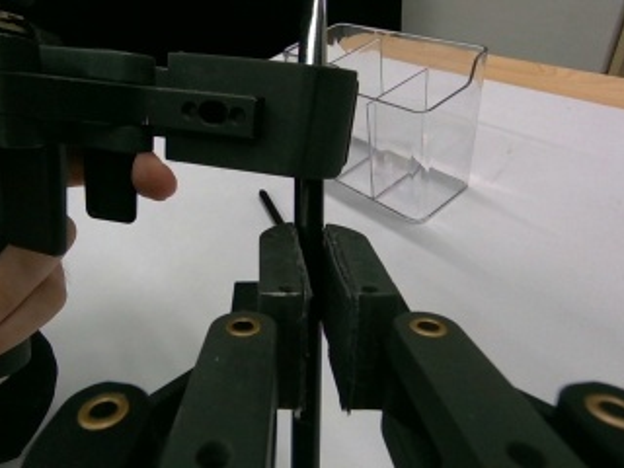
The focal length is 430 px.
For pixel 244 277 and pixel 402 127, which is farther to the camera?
pixel 244 277

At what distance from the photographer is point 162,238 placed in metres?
0.33

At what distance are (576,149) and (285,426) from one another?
29.5cm

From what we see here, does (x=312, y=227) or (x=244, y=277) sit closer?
(x=312, y=227)

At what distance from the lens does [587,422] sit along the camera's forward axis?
54 millimetres

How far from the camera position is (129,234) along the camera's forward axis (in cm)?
34.1

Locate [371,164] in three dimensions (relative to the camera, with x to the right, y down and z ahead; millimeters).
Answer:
(41, -49, 303)

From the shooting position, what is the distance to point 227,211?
0.35m

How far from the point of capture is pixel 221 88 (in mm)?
94

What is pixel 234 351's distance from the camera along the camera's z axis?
61 mm

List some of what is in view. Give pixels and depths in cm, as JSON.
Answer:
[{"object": "box", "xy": [406, 127], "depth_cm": 25.8}]

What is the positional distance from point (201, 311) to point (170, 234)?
3.52 inches

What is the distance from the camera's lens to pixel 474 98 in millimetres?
270

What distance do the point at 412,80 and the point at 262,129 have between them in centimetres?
24.2

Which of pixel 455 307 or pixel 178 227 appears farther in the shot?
pixel 178 227

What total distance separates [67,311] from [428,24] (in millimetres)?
1606

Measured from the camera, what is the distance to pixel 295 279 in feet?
0.24

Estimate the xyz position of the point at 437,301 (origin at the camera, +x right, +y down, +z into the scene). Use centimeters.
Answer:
(7.2, 3.9, 25.4)
